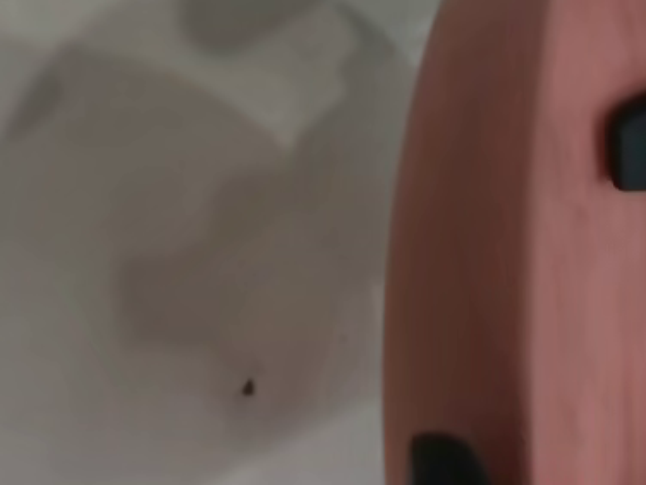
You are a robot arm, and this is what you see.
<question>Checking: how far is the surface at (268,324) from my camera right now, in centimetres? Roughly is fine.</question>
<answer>~32 centimetres</answer>
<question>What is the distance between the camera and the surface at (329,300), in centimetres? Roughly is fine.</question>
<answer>~34 centimetres</answer>
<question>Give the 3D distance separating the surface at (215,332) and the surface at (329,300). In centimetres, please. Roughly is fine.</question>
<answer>~4 centimetres</answer>
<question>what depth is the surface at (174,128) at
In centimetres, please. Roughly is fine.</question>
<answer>~31 centimetres</answer>
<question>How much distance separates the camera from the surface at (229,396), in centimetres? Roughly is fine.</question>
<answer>~31 centimetres</answer>
